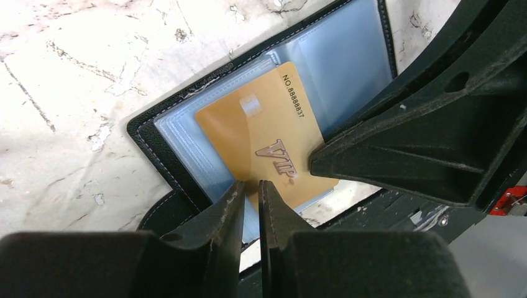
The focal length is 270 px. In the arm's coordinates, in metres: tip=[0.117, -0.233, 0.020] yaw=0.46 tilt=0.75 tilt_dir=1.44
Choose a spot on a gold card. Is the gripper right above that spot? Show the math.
Gold card: at (258, 125)
Spot straight below the gripper: (244, 179)
Error right in the image ≈ 0.003 m
Error up in the image ≈ 0.034 m
Image right, in the arm's axes = (cos(yaw), sin(yaw)) = (cos(0.46), sin(0.46)) = (0.896, 0.444)
Image up, in the arm's axes = (-sin(yaw), cos(yaw)) = (-0.444, 0.896)
Move = error right · image right + error up · image up = 0.003 · (0.896, 0.444) + 0.034 · (-0.444, 0.896) = (-0.012, 0.032) m
Target = tip + move = (0.117, -0.233) + (-0.012, 0.032) = (0.105, -0.201) m
Length of the move = √((-0.012)² + 0.032²) = 0.034 m
Lined up (within 0.02 m)? 0.034 ≥ 0.02, so no
